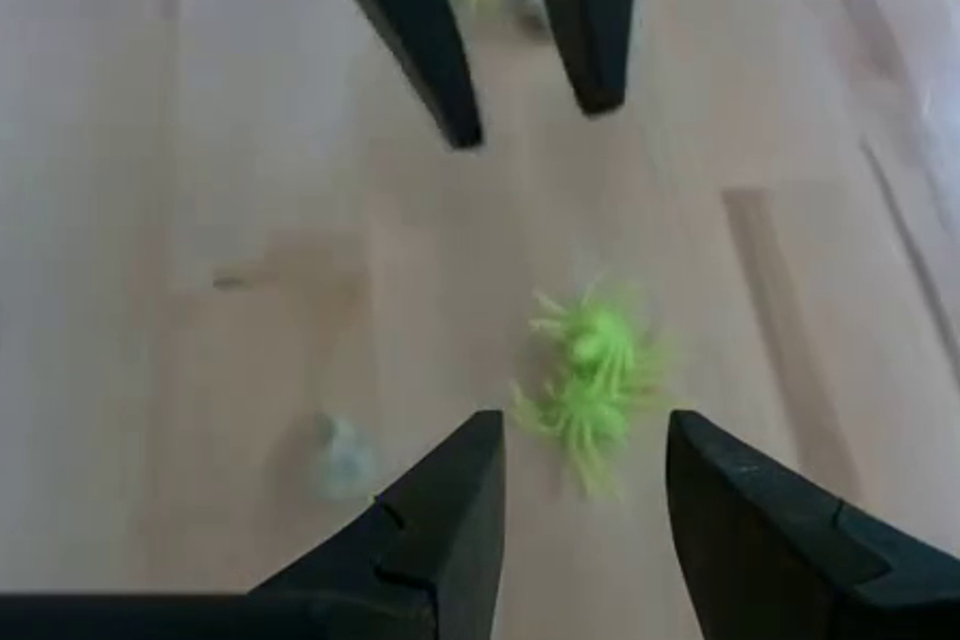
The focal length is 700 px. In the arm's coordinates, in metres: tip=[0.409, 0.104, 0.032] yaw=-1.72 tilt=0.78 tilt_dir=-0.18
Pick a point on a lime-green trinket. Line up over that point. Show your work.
Lime-green trinket: at (589, 381)
Spot straight below the gripper: (580, 496)
Error right in the picture: about 0.003 m
Error up in the picture: about 0.024 m
Picture right, in the arm's axes = (cos(yaw), sin(yaw)) = (cos(-1.72), sin(-1.72)) = (-0.149, -0.989)
Picture up, in the arm's axes = (-sin(yaw), cos(yaw)) = (0.989, -0.149)
Move = error right * picture right + error up * picture up = 0.003 * (-0.149, -0.989) + 0.024 * (0.989, -0.149) = (0.023, -0.007) m
Target = tip + move = (0.409, 0.104) + (0.023, -0.007) = (0.432, 0.097) m
Distance to move = sqrt(0.023^2 + (-0.007)^2) = 0.024 m
Lined up before the move (within 0.02 m)? 0.024 >= 0.02, so no
